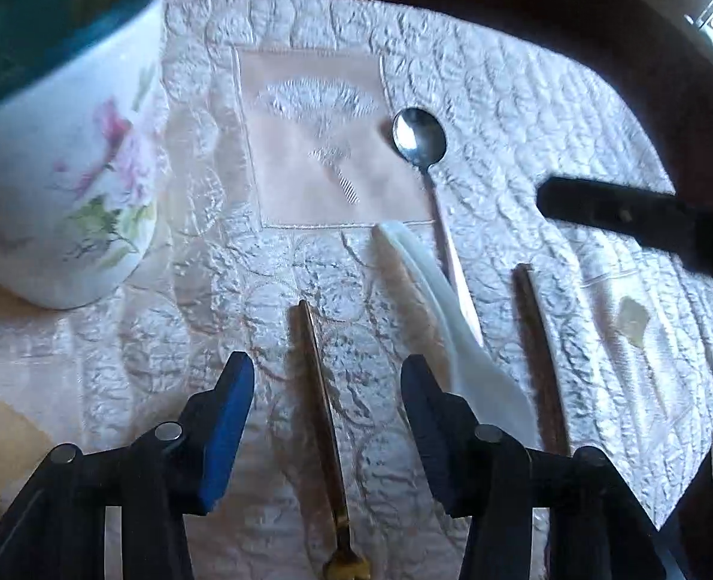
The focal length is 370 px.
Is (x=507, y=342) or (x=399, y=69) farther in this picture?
(x=399, y=69)

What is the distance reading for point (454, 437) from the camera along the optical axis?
8.1 cm

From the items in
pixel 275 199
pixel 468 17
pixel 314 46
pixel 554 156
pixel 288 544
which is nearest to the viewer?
pixel 288 544

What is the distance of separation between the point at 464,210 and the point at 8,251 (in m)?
0.224

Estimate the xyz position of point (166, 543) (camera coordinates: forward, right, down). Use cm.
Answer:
(4.7, -3.2, 4.5)

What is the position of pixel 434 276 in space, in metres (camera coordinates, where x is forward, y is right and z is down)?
(0.184, 0.039, -0.007)

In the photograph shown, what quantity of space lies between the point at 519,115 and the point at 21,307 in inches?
14.63

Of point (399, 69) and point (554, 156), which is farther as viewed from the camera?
point (554, 156)

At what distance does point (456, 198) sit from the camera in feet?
0.715

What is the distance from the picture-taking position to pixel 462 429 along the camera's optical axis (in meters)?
0.083

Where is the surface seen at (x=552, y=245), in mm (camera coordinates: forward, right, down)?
(228, 135, -29)

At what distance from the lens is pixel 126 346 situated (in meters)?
0.128

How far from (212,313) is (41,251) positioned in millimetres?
75

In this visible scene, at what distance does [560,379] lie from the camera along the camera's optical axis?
17.9 cm

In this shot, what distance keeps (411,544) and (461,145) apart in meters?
0.242

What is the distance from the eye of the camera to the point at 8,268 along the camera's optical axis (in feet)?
0.271

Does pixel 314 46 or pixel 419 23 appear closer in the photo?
pixel 314 46

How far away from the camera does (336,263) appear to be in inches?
6.77

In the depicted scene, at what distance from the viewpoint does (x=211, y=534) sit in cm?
10.7

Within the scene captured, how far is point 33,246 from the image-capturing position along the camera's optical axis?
7.9cm

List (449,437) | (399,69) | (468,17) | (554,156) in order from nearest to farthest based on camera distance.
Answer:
(449,437)
(399,69)
(554,156)
(468,17)

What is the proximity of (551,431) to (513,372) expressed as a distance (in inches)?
1.58

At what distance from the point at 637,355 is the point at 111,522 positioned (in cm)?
32.4
